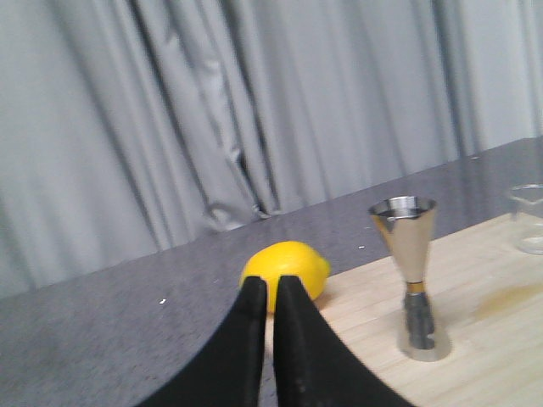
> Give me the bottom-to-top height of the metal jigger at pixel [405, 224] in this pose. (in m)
It's 0.12 metres tall.
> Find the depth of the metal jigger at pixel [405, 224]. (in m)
0.29 metres or so.
